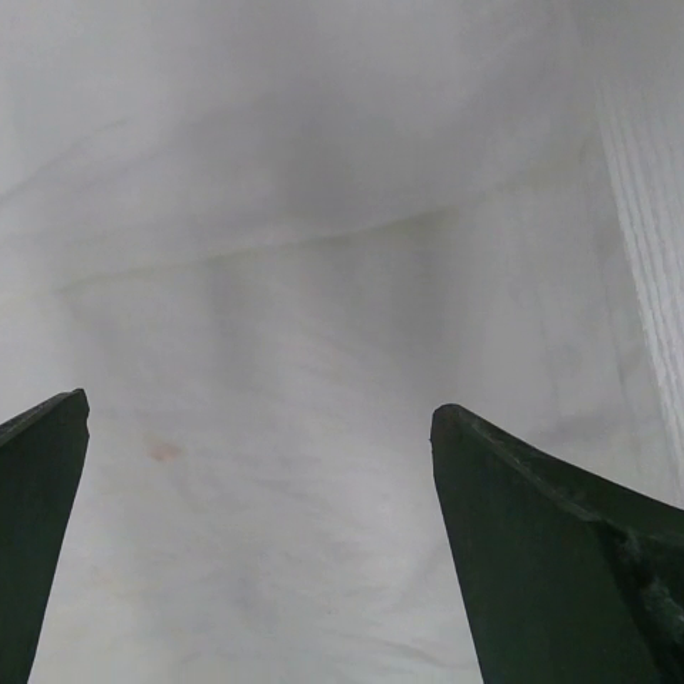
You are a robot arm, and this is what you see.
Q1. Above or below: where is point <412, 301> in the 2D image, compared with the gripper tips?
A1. above

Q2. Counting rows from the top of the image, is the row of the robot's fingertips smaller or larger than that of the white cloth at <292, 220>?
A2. larger

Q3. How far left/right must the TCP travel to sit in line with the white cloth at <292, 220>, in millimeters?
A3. 11 right

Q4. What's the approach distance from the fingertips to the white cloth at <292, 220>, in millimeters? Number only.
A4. 88

